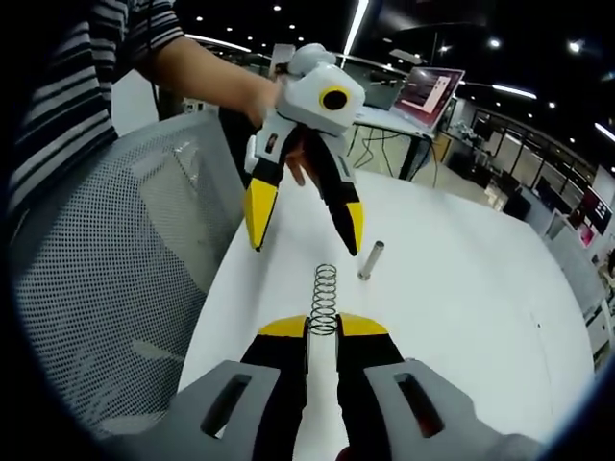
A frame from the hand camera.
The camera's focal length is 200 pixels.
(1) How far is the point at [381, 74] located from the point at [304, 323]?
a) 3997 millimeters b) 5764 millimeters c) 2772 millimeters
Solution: b) 5764 millimeters
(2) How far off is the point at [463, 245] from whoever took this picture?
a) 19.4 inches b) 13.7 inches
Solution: b) 13.7 inches
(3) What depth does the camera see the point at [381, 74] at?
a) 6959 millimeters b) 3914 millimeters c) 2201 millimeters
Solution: b) 3914 millimeters
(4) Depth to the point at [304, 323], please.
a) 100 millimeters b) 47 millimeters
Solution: a) 100 millimeters
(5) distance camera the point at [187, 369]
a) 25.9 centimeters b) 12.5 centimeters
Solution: b) 12.5 centimeters
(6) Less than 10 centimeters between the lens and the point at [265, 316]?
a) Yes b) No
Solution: b) No
